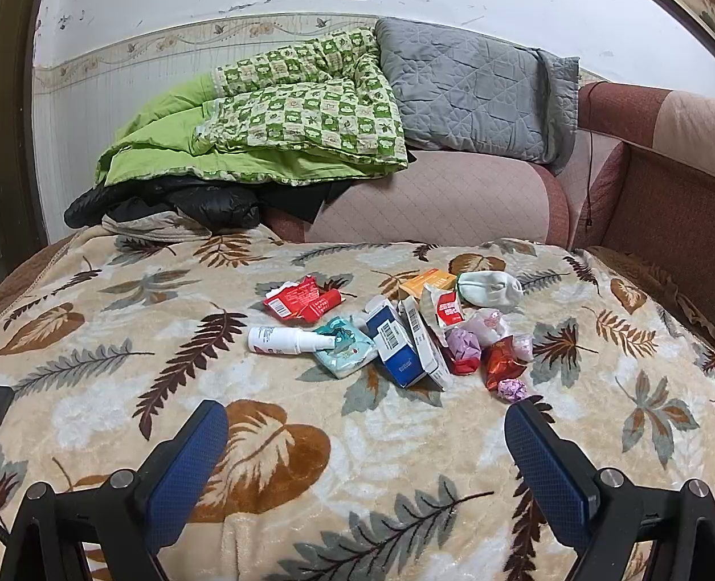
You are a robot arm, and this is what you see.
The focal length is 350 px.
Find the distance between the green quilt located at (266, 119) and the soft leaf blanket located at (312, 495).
The distance separating the green quilt located at (266, 119) and the soft leaf blanket located at (312, 495) is roughly 696 mm.
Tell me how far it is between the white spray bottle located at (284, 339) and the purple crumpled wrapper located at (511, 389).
The distance of the white spray bottle located at (284, 339) from the purple crumpled wrapper located at (511, 389) is about 254 mm.
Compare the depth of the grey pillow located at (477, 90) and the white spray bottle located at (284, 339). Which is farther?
Of the grey pillow located at (477, 90) and the white spray bottle located at (284, 339), the one sitting further away is the grey pillow.
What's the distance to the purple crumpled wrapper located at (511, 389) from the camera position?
The distance from the camera to the purple crumpled wrapper located at (511, 389) is 334 mm.
